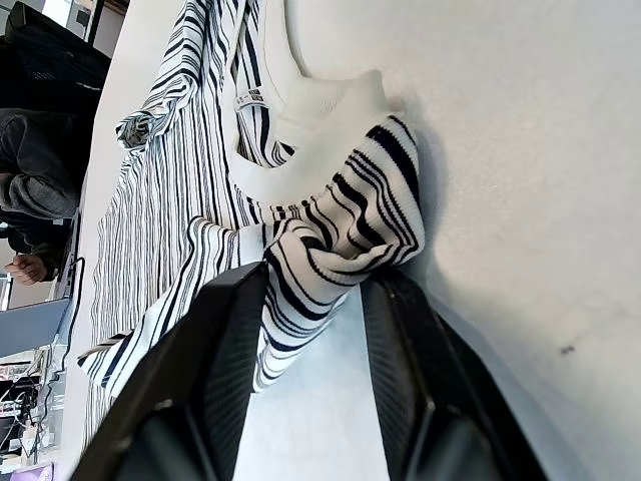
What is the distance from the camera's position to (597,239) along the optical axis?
2.56 inches

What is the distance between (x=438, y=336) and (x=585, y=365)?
3.3cm

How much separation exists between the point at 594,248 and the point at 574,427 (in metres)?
0.04

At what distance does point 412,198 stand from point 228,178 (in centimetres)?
12.8

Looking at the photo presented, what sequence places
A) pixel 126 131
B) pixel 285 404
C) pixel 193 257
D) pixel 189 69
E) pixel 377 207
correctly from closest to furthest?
pixel 377 207
pixel 285 404
pixel 193 257
pixel 189 69
pixel 126 131

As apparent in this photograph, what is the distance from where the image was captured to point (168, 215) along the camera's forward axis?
0.25 metres

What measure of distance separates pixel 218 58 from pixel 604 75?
0.23 meters

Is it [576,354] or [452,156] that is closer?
[576,354]

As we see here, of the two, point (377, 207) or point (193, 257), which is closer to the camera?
point (377, 207)

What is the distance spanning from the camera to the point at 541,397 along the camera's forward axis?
0.07 m

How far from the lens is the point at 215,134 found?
20.4 centimetres

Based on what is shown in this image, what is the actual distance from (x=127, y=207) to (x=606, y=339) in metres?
0.41

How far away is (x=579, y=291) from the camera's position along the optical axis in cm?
6.6

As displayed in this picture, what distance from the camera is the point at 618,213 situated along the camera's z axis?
63 mm

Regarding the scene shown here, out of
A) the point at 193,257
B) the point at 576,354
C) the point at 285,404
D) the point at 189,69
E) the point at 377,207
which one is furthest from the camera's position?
the point at 189,69

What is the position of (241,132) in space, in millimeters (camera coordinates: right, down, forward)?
(-46, -71, 173)

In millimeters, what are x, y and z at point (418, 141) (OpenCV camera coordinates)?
(30, -36, 96)

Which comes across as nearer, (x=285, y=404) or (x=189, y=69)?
(x=285, y=404)

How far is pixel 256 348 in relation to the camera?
0.280ft

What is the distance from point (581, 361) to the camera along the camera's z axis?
6.4cm

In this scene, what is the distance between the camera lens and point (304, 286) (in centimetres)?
8.7

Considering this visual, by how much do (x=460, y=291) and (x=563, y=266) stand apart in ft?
0.07

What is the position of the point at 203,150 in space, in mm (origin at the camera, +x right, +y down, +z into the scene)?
(-85, -76, 216)
